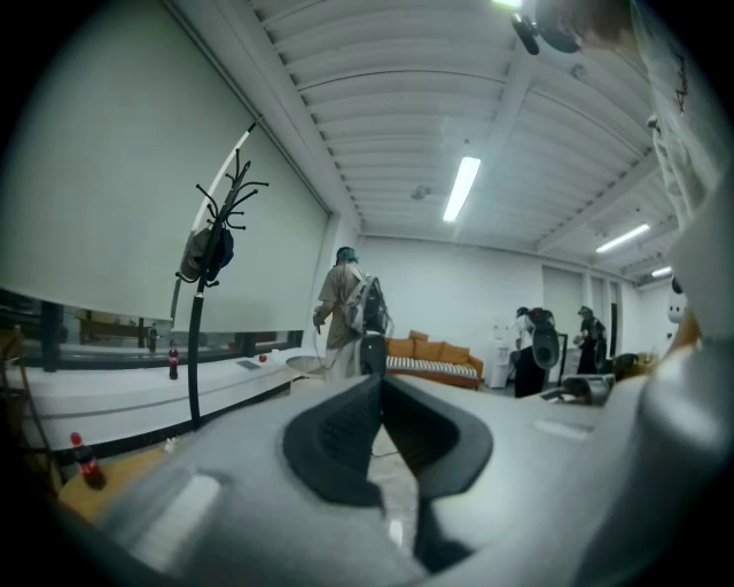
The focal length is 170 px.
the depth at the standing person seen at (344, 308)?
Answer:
1241 millimetres.
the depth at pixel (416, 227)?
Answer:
3400 millimetres.
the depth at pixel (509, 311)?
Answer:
2821 millimetres.
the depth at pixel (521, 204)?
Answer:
1972 millimetres.
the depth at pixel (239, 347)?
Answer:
1486 millimetres.
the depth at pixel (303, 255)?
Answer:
2193 millimetres.
